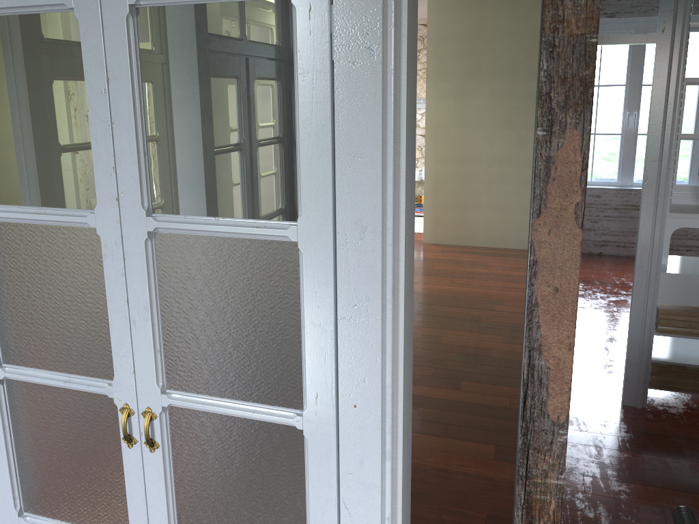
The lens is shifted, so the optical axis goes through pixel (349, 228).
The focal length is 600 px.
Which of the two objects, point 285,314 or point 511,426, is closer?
point 285,314

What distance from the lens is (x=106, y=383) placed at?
4.93 ft

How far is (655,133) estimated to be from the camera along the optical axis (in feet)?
11.0

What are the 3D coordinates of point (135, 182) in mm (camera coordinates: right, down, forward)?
(-474, -101, 1339)

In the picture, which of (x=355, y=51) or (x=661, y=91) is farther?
(x=661, y=91)

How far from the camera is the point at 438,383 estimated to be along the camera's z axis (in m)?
4.00

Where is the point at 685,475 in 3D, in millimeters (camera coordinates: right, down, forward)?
(1680, 1237, 3026)

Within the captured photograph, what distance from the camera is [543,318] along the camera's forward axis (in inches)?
33.5

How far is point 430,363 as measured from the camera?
14.1ft

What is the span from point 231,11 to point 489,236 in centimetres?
665

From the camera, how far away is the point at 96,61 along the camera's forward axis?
130cm

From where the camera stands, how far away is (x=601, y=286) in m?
5.99

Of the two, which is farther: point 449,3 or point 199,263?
point 449,3

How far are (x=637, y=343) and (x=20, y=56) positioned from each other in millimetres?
3500

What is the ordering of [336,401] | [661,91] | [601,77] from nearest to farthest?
[336,401], [661,91], [601,77]

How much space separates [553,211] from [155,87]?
2.90ft

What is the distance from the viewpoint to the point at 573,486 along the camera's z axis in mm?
2945

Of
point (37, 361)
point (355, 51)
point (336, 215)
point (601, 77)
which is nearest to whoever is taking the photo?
point (355, 51)

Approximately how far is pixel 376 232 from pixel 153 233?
0.53 meters

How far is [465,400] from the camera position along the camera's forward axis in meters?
3.78

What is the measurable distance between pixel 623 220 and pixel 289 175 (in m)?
6.65

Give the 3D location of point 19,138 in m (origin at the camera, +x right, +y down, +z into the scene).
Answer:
(-0.78, -0.21, 1.43)

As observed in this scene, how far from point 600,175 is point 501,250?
1.45 m
